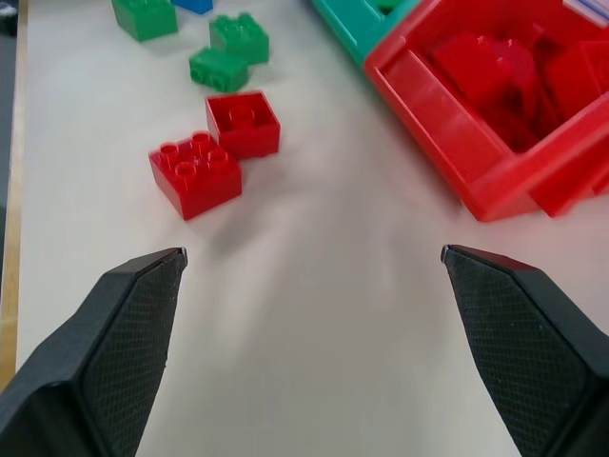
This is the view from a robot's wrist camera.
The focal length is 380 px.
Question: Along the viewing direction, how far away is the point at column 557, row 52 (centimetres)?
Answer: 20.8 cm

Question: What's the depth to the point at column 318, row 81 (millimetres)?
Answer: 251 mm

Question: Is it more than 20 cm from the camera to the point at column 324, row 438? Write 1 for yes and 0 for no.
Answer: 0

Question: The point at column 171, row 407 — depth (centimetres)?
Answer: 11.8 cm

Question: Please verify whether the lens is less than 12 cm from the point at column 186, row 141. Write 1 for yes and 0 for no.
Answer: 0

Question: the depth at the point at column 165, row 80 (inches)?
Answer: 9.2 in

